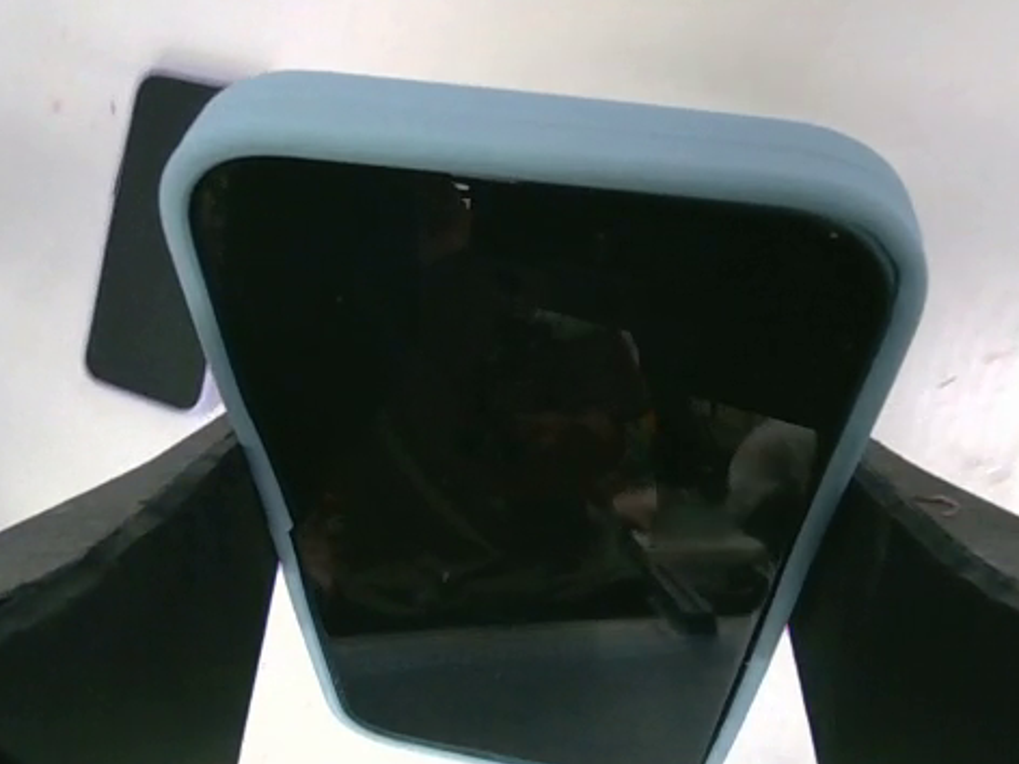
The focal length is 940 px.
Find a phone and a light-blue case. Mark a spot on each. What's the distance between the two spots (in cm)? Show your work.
Phone: at (553, 303), depth ≈ 9.4 cm
Light-blue case: at (488, 134), depth ≈ 8.3 cm
Gap in the image plane ≈ 1.6 cm
Depth gap = 9.4 − 8.3 = 1.1 cm
Distance = √(gap in the image plane² + depth gap²) = √(1.6² + 1.1²) = 1.9 cm
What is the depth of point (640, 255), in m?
0.09
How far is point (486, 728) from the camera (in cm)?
15.6
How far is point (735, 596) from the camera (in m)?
0.12
